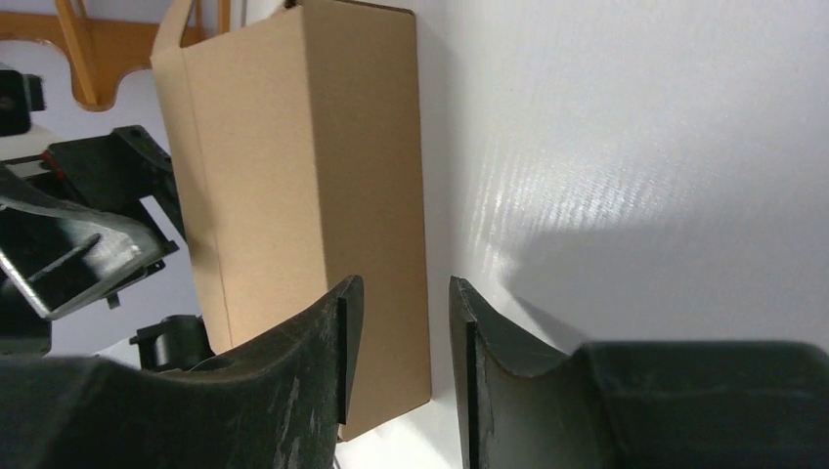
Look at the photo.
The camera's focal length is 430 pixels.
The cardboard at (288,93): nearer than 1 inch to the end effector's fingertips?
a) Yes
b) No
b)
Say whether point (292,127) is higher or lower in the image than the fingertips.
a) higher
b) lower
a)
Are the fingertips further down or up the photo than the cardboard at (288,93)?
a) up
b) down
b)
